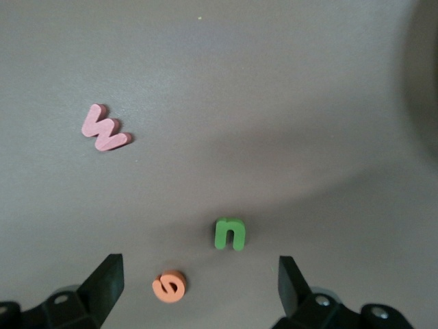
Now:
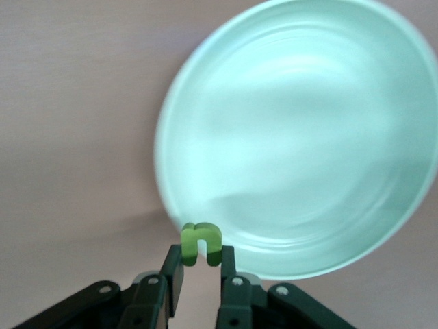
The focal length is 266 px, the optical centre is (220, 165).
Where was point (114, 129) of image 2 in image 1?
[370, 49]
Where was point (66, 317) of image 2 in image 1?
on the gripper
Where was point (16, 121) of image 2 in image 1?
[281, 57]
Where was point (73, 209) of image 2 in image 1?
[328, 142]
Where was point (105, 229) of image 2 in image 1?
[358, 162]
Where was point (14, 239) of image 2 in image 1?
[270, 183]
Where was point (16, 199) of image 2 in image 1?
[275, 139]
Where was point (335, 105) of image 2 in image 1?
out of view
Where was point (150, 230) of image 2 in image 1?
[404, 157]
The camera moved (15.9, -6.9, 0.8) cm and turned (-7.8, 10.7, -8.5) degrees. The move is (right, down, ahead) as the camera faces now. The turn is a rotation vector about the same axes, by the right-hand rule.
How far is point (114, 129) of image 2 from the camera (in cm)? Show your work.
Same point in image 1: (370, 49)
Lens distortion: small
Corrected for the turn = (370, 49) rotated by (7.8, -10.7, 8.5) degrees = (334, 36)
Shift in x = 334 - 114 = 220 px
Pixels from centre = 334 - 220 = 114 px
Depth = (focal length * move right - pixels from centre * move ahead) / shift = (266 * 15.9 - 114 * 0.8) / 220 = (4229.4 - 91.2) / 220 = 4138.2 / 220 = 18.8 cm
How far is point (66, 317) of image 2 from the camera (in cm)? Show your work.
Same point in image 1: it moves with the camera, so can't triangulate
Depth ~ 9.4 cm
